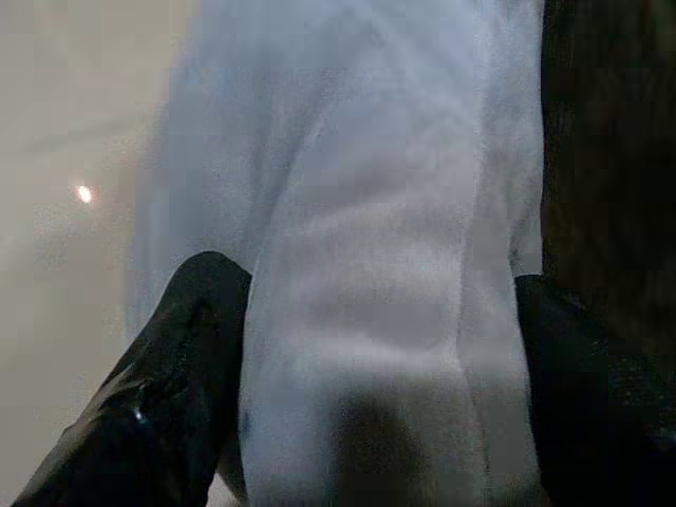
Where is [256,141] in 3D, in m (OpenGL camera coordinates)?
(-0.020, 0.026, -0.102)

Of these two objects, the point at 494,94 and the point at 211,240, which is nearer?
the point at 494,94

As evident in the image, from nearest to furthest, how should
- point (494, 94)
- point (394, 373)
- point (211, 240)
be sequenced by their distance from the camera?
point (394, 373), point (494, 94), point (211, 240)

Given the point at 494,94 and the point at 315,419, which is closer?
the point at 315,419

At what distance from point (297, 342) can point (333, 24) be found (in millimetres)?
67

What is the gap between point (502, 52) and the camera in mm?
89

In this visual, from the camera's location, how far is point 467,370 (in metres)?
0.062

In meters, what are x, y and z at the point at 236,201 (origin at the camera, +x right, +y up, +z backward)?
(-0.025, 0.012, -0.104)

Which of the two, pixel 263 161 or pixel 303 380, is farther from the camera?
pixel 263 161

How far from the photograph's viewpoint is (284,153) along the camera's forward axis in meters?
0.092

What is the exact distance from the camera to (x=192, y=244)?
0.113m

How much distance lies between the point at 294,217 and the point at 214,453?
0.134ft

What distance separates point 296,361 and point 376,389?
0.012m

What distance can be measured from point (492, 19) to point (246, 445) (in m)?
0.094

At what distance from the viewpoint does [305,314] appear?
65 mm

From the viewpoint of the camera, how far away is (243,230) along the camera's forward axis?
0.330 feet

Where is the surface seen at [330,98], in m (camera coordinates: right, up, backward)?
(-0.002, 0.030, -0.085)

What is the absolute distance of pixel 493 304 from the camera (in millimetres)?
71

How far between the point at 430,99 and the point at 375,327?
45 millimetres

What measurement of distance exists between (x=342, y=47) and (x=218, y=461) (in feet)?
0.261

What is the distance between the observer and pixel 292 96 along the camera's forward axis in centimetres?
9.3

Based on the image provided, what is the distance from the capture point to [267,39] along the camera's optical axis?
0.102 metres

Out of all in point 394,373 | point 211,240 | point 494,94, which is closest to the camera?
point 394,373
